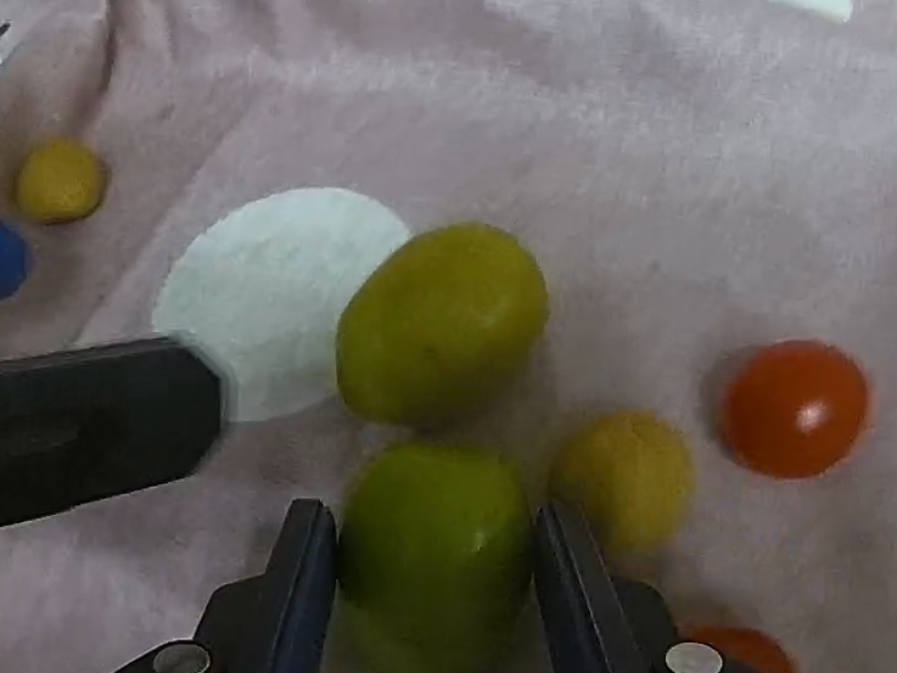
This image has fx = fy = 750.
The small yellow fruit located at (59, 183) stays put; if you carried the small red tomato located at (795, 403) there, would you move it right or left across the image? Left.
Locate the green fruit located at (450, 314) first; is the small yellow fruit located at (59, 183) on its left or right side in the image? Left.
Is the green fruit located at (450, 314) thinner than 60 millimeters across? Write 1 for yes and 0 for no. 1
Toward the small red tomato located at (795, 403) in the image: is the small yellow fruit located at (59, 183) moved up or down? Down.
To get the green fruit located at (450, 314) to the small yellow fruit located at (59, 183), which way does it have to go in the frame: down or up? Up.
Against the small yellow fruit located at (59, 183), is the small red tomato located at (795, 403) nearer to or farther from the camera? Reply closer or farther. Closer.
The green fruit located at (450, 314) is fixed in place. Closer to the camera or farther from it: which way does the small yellow fruit located at (59, 183) have to go to reach it? Closer.
